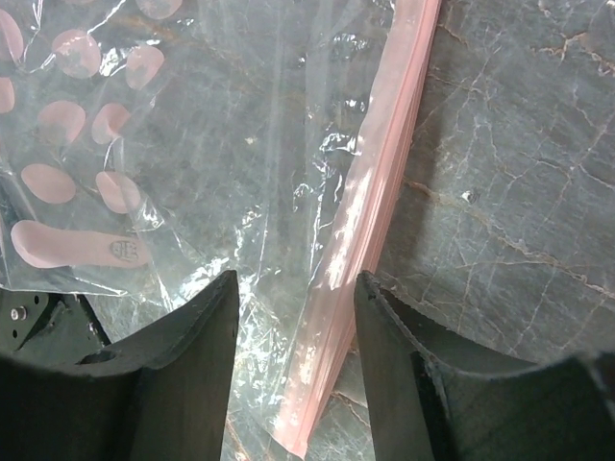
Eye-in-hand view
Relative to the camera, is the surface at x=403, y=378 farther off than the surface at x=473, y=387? yes
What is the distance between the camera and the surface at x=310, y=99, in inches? 7.5
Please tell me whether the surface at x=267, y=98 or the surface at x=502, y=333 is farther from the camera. surface at x=267, y=98
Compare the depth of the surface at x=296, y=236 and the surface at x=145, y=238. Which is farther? surface at x=145, y=238
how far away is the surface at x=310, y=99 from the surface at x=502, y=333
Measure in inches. 5.0
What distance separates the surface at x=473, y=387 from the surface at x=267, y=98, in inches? 7.0
